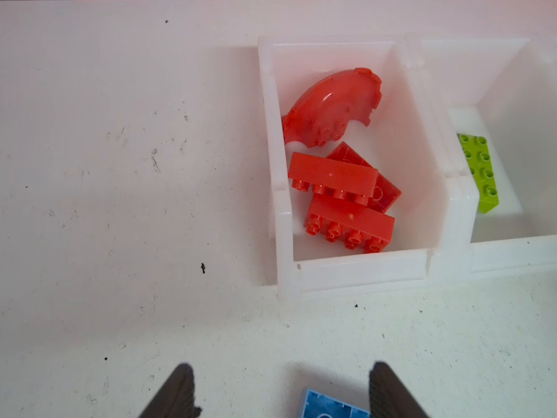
[request] If the red block @ (338, 217) drifted to the left in the image and the green brick @ (473, 143) didn't move, would the two get closer horizontally?
A: no
B: yes
[reply] A
[request] If the red block @ (338, 217) stays put and the green brick @ (473, 143) is nudged so they touch, which way is the green brick @ (473, 143) nudged, right or left, as the camera sees it?
A: right
B: left
[reply] B
